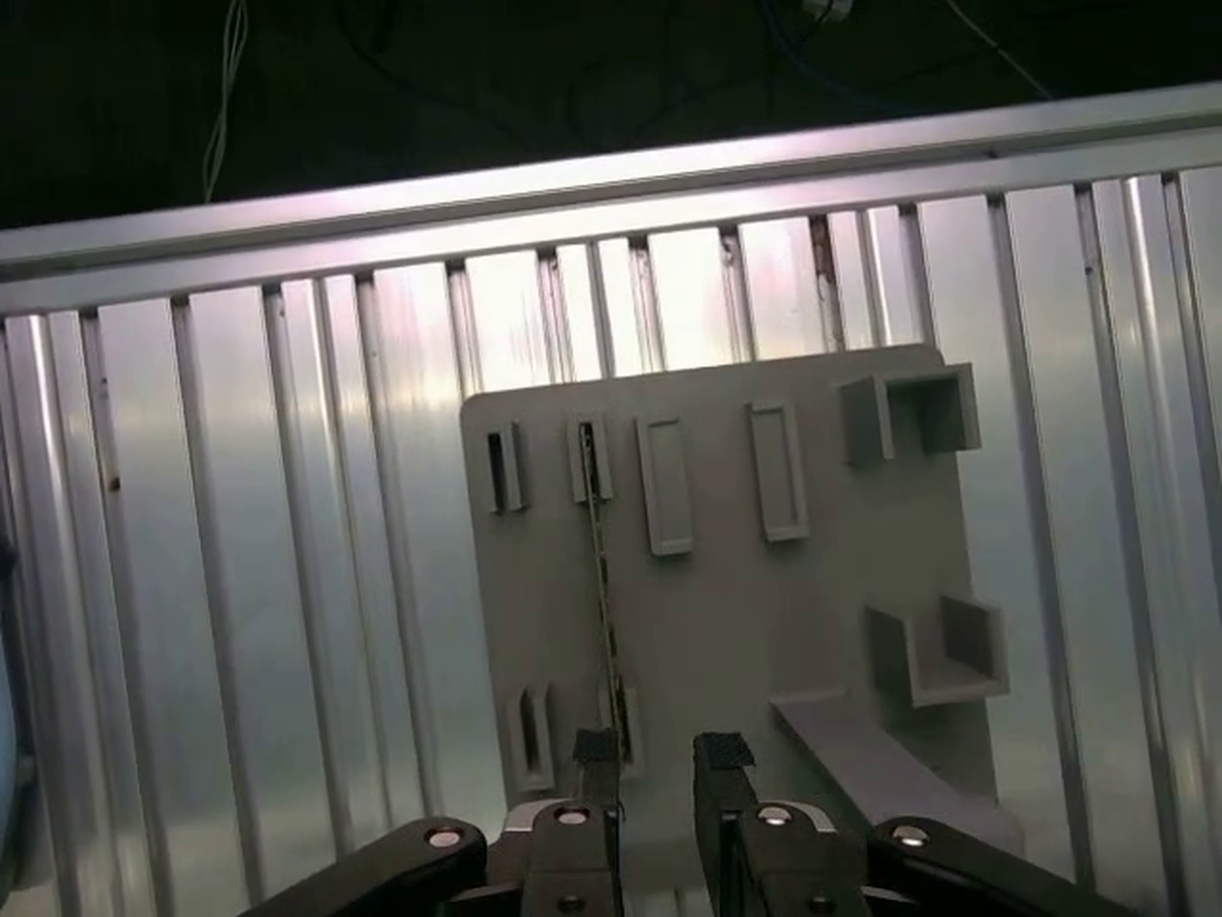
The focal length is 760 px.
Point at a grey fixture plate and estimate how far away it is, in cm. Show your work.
Pixel: (787, 549)
Edge pixels: (490, 650), (969, 592)
Size in pixels = √((969 − 490)² + (650 − 592)²) = 482 px
Actual size ≈ 20.4 cm
Depth = focal length × actual size ÷ size in pixels = 760 × 20.4 ÷ 482 = 32.2 cm
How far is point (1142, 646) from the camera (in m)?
0.328
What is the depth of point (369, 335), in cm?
32.7
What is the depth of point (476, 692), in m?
0.323
